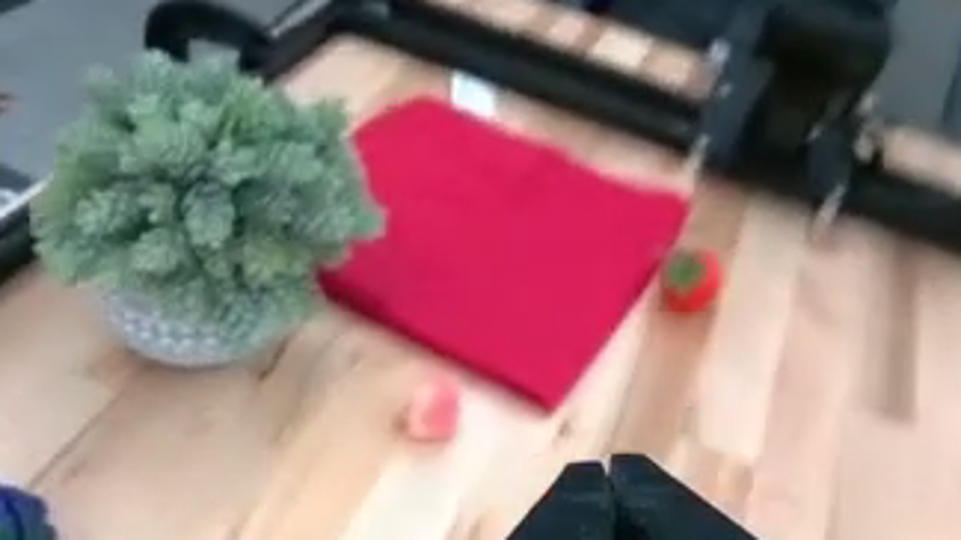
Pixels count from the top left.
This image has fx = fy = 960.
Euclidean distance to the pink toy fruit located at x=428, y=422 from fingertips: 374 mm
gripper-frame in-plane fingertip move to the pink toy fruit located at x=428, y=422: left 54 mm, down 150 mm
